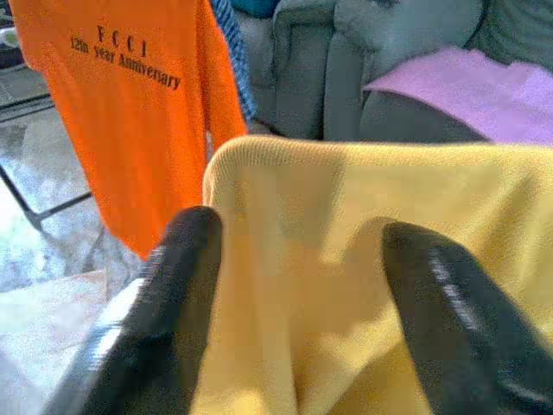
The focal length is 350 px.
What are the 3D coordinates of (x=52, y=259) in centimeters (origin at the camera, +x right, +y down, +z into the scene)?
(-63.7, 14.8, 97.4)

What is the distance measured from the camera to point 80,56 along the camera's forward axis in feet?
2.146

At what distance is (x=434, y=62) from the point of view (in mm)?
995

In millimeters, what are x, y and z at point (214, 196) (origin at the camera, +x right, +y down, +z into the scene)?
(-21, -3, 116)

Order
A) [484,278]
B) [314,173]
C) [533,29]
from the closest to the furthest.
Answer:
1. [484,278]
2. [314,173]
3. [533,29]

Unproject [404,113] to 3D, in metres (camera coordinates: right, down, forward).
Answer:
(0.334, -0.247, 0.912)

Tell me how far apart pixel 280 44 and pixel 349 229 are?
3.977ft

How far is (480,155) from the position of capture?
0.107 meters

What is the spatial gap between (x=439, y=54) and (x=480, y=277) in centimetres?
117.6

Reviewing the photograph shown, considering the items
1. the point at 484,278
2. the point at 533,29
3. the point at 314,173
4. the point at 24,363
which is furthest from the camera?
the point at 533,29

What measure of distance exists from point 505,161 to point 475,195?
1.3 cm

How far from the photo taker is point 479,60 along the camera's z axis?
1034mm

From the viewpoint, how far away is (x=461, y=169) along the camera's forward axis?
0.353 ft

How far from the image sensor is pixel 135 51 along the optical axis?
604mm

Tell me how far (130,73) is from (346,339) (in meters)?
0.651

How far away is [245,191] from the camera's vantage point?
0.369 feet

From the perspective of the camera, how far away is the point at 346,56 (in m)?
1.033

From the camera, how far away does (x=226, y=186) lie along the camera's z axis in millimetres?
113

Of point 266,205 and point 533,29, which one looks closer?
point 266,205

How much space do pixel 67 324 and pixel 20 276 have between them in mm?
219

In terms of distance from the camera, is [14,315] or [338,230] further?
[14,315]

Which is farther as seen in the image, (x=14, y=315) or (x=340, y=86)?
(x=340, y=86)

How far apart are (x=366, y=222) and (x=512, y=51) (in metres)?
1.244
